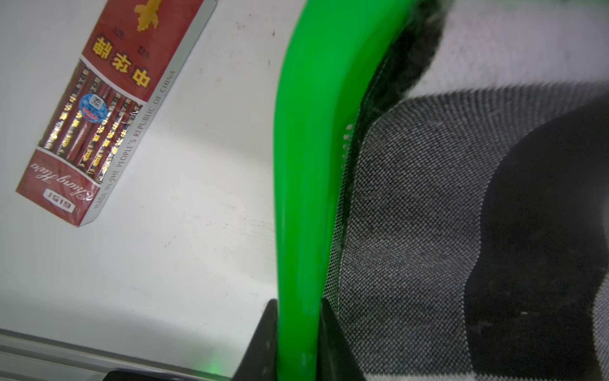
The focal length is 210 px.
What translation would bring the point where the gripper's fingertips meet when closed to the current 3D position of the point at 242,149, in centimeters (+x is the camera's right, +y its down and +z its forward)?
(-4.8, -8.0, 7.7)

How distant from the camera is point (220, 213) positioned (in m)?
0.183

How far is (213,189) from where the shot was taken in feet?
0.585

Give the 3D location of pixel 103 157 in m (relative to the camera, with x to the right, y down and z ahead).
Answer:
(-0.145, -0.021, 0.156)

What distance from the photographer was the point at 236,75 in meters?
0.161

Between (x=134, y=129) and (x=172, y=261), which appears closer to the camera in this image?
(x=134, y=129)

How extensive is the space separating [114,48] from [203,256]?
15.7 centimetres

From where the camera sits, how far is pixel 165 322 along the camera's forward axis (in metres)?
0.203

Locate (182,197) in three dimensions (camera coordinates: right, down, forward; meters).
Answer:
(-0.100, 0.008, 0.178)

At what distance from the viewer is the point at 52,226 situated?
0.179m

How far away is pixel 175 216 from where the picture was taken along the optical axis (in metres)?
0.182

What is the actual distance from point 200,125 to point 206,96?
0.021 meters

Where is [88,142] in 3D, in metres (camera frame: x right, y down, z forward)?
(-0.153, -0.031, 0.153)

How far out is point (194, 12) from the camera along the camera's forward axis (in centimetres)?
14.2

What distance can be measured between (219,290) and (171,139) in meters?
0.132

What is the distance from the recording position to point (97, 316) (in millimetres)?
199

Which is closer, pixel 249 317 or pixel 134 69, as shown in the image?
pixel 134 69

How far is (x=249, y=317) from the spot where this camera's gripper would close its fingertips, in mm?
139

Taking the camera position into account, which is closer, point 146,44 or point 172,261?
point 146,44

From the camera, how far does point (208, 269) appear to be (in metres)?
0.194

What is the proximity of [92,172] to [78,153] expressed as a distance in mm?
15

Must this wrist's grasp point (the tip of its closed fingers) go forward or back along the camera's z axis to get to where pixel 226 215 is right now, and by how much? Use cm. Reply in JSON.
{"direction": "forward", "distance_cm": 8.9}

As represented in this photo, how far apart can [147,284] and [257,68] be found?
0.201 metres

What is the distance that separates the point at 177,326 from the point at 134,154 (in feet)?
0.507

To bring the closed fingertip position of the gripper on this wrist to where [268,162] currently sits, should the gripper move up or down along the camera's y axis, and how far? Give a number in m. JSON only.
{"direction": "up", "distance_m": 0.070}
